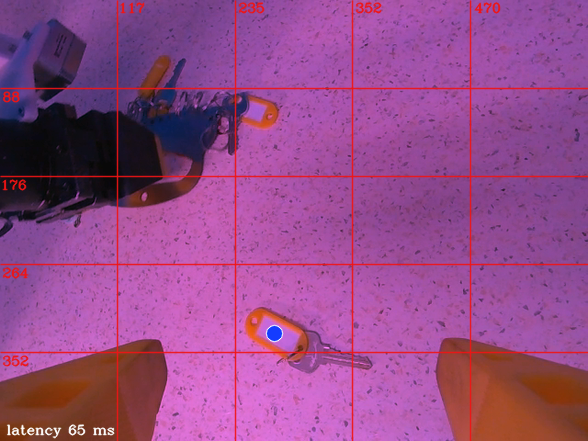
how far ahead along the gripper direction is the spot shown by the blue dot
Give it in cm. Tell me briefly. 11.5 cm in the pointing direction.
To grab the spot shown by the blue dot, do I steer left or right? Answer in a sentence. For the spot shown by the blue dot, it's left.
